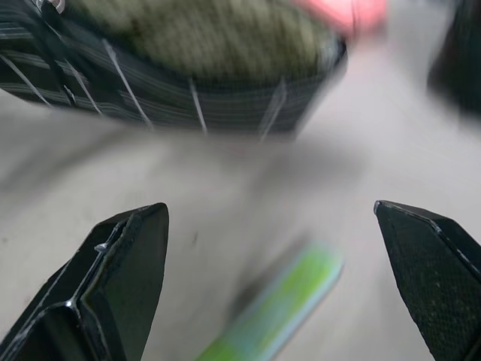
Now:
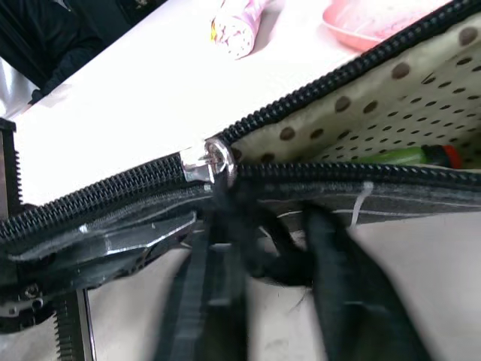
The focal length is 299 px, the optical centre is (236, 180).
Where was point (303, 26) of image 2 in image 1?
out of view
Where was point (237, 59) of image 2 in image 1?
out of view
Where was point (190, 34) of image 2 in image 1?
out of view
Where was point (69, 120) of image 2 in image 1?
out of view
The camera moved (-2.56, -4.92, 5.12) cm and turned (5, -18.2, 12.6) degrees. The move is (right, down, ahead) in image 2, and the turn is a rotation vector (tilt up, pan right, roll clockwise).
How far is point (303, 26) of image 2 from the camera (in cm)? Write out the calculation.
Match in image 1: out of view, so can't triangulate
Depth ≈ 36.4 cm
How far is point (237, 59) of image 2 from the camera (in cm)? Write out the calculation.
Match in image 1: out of view, so can't triangulate
Depth ≈ 37.2 cm
